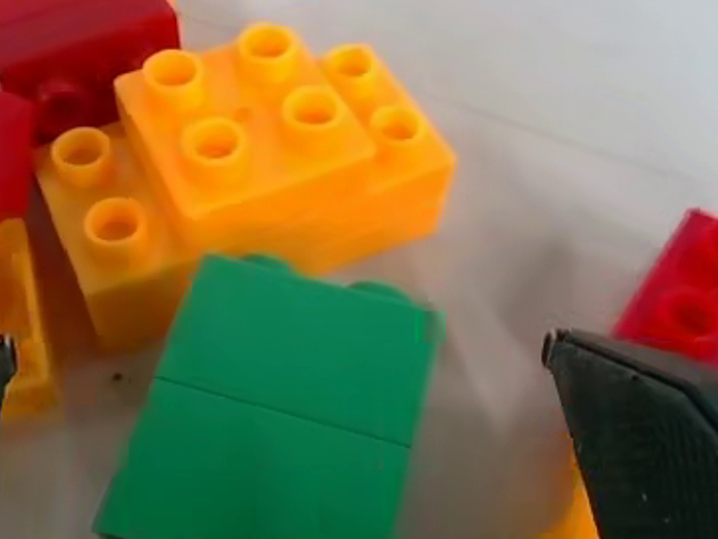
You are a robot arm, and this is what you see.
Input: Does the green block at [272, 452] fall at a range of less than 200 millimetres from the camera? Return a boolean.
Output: true
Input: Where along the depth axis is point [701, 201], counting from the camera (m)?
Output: 0.162 metres
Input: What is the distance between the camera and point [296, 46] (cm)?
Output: 13.7 centimetres
